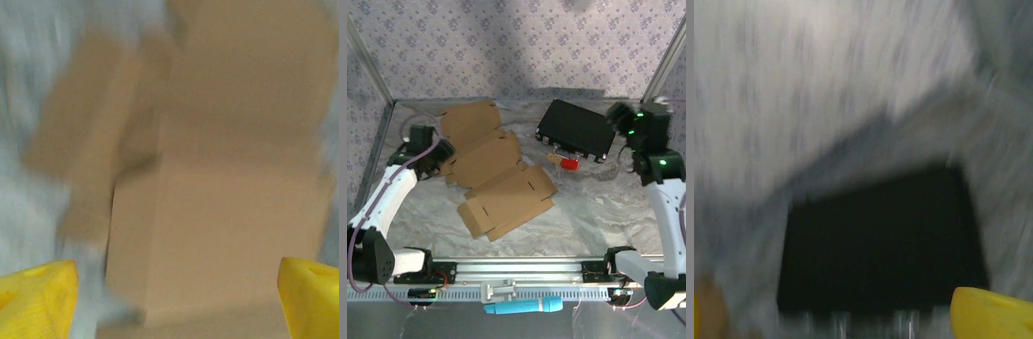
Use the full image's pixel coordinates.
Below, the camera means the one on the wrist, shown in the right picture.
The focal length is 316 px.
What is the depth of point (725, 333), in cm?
58.1
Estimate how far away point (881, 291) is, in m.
0.39
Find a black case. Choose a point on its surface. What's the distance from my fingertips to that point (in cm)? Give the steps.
Where the fingertips would meet: pixel (825, 305), depth: about 9.3 cm
Black case: pixel (881, 237), depth: about 42.8 cm
Ahead = object depth - fingertip depth = 42.8 - 9.3 = 33.5 cm
Right of the fingertips: about 8.0 cm
Down from the fingertips: about 3.5 cm
Straight-line distance = sqrt(ahead^2 + right^2 + down^2) = sqrt(33.5^2 + 8.0^2 + 3.5^2) = 34.6 cm
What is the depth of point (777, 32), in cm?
45.6
